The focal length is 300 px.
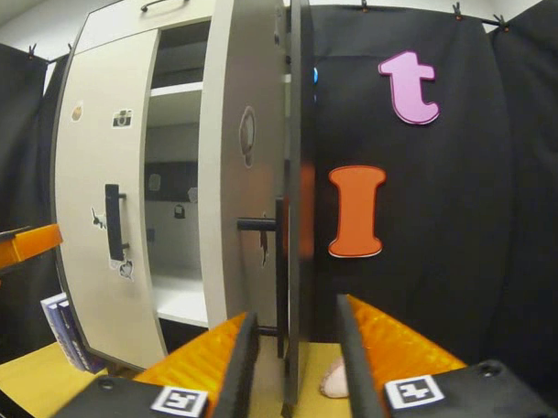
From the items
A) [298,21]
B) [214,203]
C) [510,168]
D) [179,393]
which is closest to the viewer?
[179,393]

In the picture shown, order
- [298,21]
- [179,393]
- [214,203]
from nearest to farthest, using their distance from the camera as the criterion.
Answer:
1. [179,393]
2. [214,203]
3. [298,21]

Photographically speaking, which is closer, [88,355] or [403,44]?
[88,355]

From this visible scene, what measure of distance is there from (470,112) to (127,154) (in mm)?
814

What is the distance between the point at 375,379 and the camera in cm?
7.5

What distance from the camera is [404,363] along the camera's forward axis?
8.1 cm

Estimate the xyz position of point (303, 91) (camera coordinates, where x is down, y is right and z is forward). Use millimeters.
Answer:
(-189, 34, 384)

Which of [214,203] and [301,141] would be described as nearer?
[214,203]

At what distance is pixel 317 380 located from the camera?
0.590 metres

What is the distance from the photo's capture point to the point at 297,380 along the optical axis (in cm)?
41.7

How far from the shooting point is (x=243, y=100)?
0.184m

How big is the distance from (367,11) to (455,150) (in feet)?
1.763

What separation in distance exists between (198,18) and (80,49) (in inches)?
10.10

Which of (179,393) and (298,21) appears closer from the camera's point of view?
(179,393)

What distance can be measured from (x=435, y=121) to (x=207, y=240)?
728mm

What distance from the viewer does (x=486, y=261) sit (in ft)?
2.171

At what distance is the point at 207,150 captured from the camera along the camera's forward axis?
154mm

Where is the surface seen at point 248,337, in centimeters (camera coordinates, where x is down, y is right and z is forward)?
(6.5, -1.4, 11.8)

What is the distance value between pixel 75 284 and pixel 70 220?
0.121 m

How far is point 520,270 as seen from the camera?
0.617 meters

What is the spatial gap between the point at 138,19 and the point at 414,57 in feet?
2.282

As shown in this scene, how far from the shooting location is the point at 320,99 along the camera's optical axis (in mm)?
695

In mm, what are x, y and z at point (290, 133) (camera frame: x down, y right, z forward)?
(-106, 14, 350)
